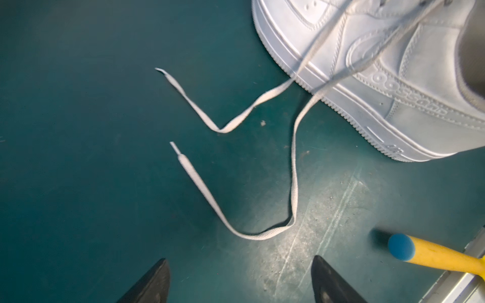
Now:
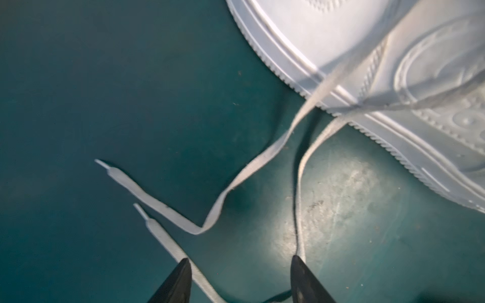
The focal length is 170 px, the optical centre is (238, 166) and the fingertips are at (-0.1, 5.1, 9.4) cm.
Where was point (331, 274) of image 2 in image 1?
[316, 208]
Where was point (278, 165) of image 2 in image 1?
[280, 124]
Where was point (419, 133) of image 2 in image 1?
[360, 95]
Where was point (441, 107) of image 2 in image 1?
[365, 70]
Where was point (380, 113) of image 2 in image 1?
[339, 83]
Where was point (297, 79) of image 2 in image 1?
[291, 66]
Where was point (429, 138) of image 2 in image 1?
[365, 97]
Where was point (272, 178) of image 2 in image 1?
[276, 132]
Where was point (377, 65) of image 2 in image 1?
[337, 54]
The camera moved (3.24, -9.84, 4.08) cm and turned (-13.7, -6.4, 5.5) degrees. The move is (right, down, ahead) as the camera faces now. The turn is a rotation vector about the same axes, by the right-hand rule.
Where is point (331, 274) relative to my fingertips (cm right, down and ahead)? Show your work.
Same point in image 1: (316, 208)
Lens distortion: small
Corrected for the turn = (316, 208) rotated by (13.7, 6.4, -5.5) degrees = (340, 159)
Parallax in y = 159 - 274 = -115 px
Pixels from centre = 159 - 166 = -7 px
Depth = (focal length * move down - pixels from centre * move ahead) / parallax = (170 * (-9.84) - (-7) * 4.08) / (-115) = (-1672.8 - (-28.56)) / (-115) = -1644.24 / (-115) = 14.3 cm
Right of the camera: about 7.8 cm
Down from the camera: about 8.4 cm
Offset = (right, down, depth) - fingertips = (7.8, 8.4, 14.3) - (-0.1, 5.1, 9.4) = (7.9, 3.3, 4.9) cm
Between the fingers? no
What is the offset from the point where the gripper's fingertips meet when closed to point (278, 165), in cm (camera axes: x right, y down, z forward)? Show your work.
Same point in image 1: (280, 124)
Lens distortion: small
Corrected for the turn = (280, 124) rotated by (13.7, 6.4, -5.5) degrees = (299, 69)
Parallax in y = 69 - 165 = -96 px
Pixels from centre = 69 - 166 = -97 px
Depth = (focal length * move down - pixels from centre * move ahead) / parallax = (170 * (-9.84) - (-97) * 4.08) / (-96) = (-1672.8 - (-395.76)) / (-96) = -1277.04 / (-96) = 13.3 cm
Right of the camera = (x - centre x) * depth / focal length = (278 - 238) * 13.3 / 170 = 3.1 cm
Down from the camera = (y - centre y) * depth / focal length = (165 - 166) * 13.3 / 170 = -0.1 cm
Offset = (right, down, depth) - fingertips = (3.1, -0.1, 13.3) - (-0.1, 5.1, 9.4) = (3.2, -5.2, 3.9) cm
Between the fingers? no
